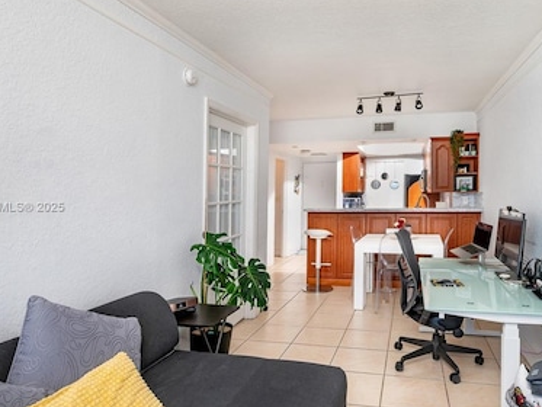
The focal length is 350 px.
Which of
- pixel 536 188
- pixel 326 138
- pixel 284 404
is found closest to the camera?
pixel 284 404

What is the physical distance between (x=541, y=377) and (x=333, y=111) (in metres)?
4.41

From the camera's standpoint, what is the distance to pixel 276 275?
20.0 feet

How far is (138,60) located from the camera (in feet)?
8.28

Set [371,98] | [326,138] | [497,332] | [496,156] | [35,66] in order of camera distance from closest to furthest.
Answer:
[35,66] → [497,332] → [496,156] → [371,98] → [326,138]

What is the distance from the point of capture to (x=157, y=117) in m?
2.68

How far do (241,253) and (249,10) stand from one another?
2435 mm

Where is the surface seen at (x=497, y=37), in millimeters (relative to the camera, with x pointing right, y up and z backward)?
(1779, 1310, -2440)

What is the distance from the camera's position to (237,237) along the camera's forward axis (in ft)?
13.2

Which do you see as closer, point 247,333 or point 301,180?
point 247,333

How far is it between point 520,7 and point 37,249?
3.08 m

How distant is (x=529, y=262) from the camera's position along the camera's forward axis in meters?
2.14

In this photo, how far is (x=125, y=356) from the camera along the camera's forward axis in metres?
1.54

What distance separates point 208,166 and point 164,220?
2.58 feet

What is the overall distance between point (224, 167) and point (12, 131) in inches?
79.3

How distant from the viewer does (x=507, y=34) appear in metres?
2.37

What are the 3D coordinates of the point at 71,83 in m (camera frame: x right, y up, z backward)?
(-0.98, 0.62, -2.09)

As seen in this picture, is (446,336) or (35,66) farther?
(446,336)

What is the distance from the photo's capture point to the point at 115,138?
2.33 metres

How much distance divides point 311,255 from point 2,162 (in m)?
3.99

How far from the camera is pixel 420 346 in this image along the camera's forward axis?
2.79 metres

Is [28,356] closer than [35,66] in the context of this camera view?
Yes

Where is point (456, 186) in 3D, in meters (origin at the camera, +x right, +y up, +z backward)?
(2.89, 0.27, -4.93)
